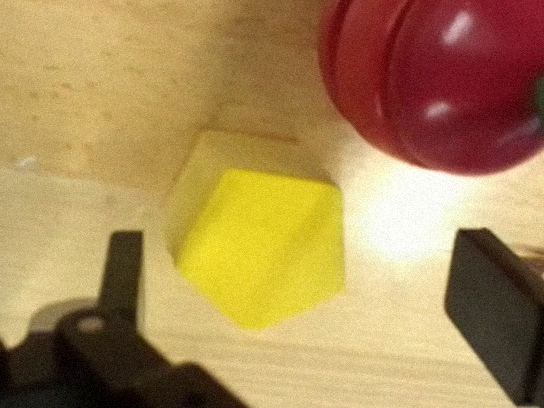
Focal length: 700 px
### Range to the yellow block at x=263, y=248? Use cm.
16.7 centimeters.

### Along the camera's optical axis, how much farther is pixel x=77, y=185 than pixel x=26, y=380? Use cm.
8.0 centimeters.

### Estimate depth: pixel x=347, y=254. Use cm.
21.0 centimeters.

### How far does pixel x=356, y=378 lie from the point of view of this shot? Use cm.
22.3 centimeters.

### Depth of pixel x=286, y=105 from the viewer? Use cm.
19.3 centimeters.

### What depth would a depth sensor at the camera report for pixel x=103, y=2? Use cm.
17.6 centimeters.

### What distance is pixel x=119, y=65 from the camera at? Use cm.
18.1 centimeters.

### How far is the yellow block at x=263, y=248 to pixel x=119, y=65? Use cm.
6.1 centimeters.

